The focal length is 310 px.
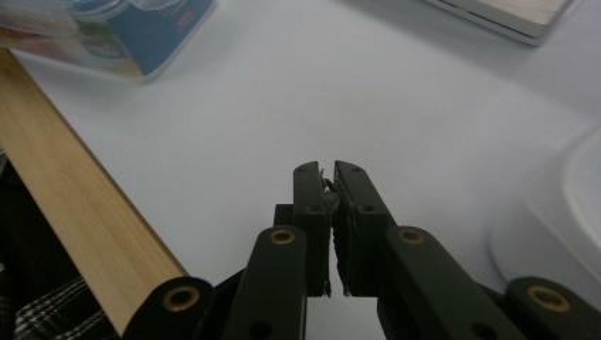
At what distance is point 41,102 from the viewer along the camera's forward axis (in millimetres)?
248

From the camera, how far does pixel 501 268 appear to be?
5.80 inches

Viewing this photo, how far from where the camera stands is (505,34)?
219 mm

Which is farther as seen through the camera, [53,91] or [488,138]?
[53,91]

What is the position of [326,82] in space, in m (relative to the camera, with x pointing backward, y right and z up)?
(-0.215, 0.019, 0.061)

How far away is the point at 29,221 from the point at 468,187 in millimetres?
284

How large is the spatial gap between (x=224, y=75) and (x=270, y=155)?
0.079m

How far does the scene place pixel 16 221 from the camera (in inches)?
8.35

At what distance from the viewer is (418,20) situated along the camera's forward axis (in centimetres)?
23.9

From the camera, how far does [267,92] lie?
215mm

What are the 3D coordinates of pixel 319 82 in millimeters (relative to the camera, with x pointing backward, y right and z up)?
(-215, 14, 61)

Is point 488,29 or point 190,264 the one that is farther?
point 488,29

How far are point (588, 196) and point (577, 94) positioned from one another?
7.3 cm

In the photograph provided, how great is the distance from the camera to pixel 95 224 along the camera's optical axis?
0.189 metres

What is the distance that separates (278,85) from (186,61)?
0.258ft

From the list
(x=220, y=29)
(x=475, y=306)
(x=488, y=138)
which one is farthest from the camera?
(x=220, y=29)

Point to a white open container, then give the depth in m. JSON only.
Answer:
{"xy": [566, 206], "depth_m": 0.159}

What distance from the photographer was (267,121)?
20.3 centimetres
